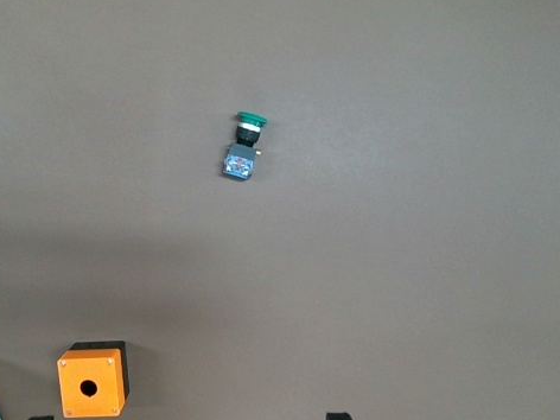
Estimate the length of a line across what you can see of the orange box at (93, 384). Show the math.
Real size ≈ 9.4 cm
Edges: (90, 343), (96, 417)
Size in pixels = √((96 − 90)² + (417 − 343)²) = 74 px
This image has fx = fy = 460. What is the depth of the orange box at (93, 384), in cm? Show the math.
Depth = focal length × real size ÷ size in pixels = 460 × 9.4 ÷ 74 = 58.4 cm
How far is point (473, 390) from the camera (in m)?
0.63
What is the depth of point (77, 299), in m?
0.62
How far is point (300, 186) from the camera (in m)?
0.59
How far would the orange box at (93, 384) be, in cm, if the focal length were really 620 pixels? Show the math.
Depth = focal length × real size ÷ size in pixels = 620 × 9.4 ÷ 74 = 78.8 cm
